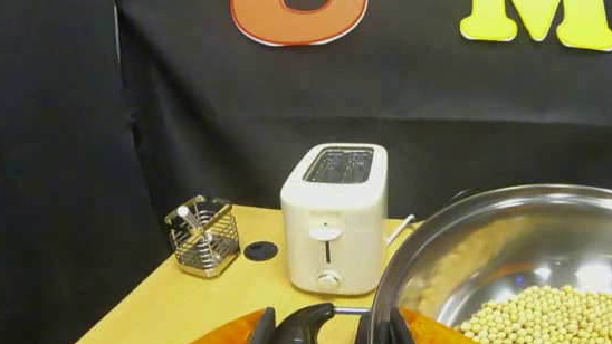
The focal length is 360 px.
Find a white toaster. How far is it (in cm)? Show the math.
Location: (335, 217)
Endpoints: (283, 219), (385, 219)
Size in pixels = 385 - 283 = 102 px
Actual size ~ 11.4 cm
Distance = focal length * actual size / size in pixels = 360 * 11.4 / 102 = 40.2 cm
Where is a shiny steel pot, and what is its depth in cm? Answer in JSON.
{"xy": [580, 252], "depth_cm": 20.5}
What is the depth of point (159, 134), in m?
0.690
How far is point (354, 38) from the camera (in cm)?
62.4
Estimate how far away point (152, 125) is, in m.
0.682
